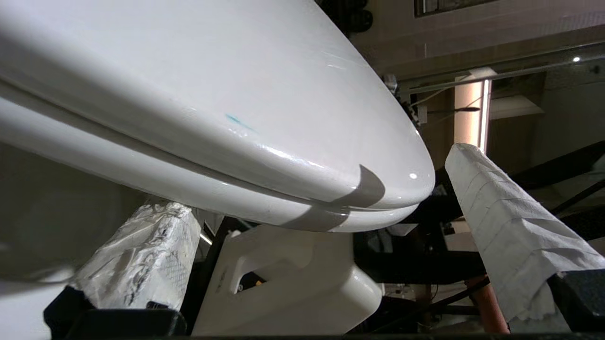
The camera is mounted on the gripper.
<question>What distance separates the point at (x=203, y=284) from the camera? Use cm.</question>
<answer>The point at (x=203, y=284) sits about 43.5 cm away.</answer>
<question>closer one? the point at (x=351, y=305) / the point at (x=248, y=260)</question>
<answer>The point at (x=351, y=305) is closer.</answer>
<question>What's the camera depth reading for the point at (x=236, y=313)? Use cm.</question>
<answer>Around 36.9 cm.</answer>
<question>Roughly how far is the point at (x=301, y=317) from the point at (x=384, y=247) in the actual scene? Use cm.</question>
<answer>Estimated: 11.7 cm.</answer>
